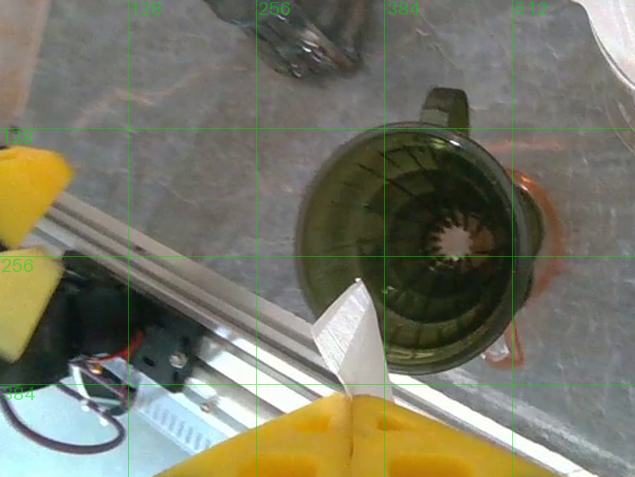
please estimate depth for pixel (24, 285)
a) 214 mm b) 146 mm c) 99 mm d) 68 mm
a) 214 mm
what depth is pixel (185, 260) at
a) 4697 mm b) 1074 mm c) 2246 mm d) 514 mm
d) 514 mm
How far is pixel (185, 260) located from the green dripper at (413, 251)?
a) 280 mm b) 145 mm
a) 280 mm
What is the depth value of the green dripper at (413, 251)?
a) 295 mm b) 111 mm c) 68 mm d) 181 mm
a) 295 mm
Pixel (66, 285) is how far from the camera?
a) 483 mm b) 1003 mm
a) 483 mm
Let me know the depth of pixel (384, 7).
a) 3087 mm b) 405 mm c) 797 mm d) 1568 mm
b) 405 mm
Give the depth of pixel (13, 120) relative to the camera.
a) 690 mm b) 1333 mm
a) 690 mm
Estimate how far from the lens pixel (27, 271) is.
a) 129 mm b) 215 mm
b) 215 mm
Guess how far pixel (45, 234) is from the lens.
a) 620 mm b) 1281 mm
a) 620 mm
